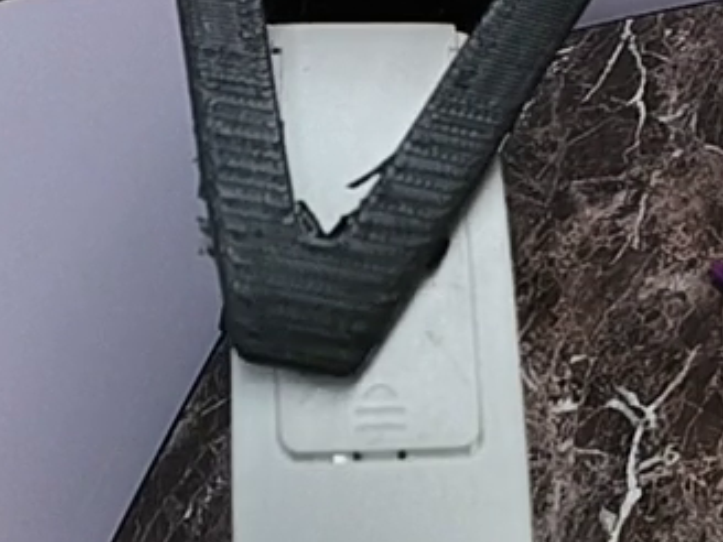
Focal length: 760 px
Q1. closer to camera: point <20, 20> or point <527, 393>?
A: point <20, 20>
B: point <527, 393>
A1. B

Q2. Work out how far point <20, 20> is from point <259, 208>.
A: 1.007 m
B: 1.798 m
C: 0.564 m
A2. C

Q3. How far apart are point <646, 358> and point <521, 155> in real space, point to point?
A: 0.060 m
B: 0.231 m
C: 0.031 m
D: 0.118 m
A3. B

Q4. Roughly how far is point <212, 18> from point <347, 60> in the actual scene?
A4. 0.020 m.

